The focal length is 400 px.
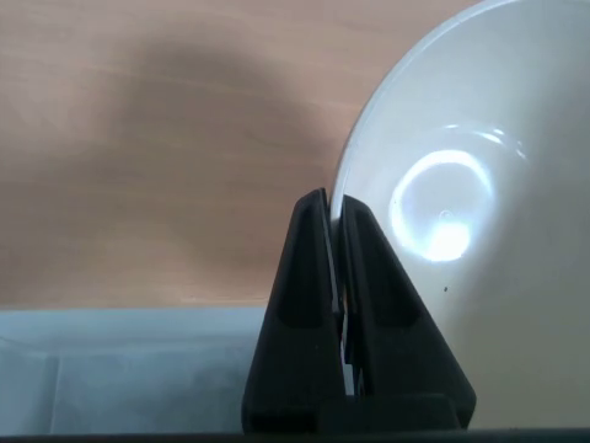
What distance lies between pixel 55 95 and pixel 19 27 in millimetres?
48

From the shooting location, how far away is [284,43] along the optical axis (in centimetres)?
28.9

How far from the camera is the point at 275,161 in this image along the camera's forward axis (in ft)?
0.804

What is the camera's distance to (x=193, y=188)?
8.65 inches

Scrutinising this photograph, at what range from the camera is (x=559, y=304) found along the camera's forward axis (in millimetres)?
156

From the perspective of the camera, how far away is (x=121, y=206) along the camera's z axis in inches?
7.97

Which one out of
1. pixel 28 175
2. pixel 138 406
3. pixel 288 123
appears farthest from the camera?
pixel 138 406

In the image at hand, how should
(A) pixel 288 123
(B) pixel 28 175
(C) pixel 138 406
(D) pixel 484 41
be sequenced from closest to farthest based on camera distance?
1. (D) pixel 484 41
2. (B) pixel 28 175
3. (A) pixel 288 123
4. (C) pixel 138 406

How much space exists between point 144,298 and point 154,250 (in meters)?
0.024

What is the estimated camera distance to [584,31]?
0.420ft

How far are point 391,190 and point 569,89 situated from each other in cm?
7.5

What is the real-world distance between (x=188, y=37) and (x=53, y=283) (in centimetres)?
17.3

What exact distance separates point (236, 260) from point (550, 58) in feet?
0.527

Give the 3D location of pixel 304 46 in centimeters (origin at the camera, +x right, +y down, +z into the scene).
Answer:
(0.7, -12.9, 29.5)

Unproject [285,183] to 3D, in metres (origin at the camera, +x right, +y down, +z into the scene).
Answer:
(-0.005, -0.023, 0.241)

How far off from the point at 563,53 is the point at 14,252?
9.18 inches

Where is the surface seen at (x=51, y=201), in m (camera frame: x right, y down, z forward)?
(-0.116, -0.010, 0.192)

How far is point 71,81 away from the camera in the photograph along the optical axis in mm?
221

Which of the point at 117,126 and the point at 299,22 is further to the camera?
the point at 299,22

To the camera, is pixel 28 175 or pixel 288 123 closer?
pixel 28 175

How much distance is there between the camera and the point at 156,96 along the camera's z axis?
23.5 centimetres

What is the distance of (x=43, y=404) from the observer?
716 millimetres

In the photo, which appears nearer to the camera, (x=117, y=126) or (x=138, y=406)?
(x=117, y=126)
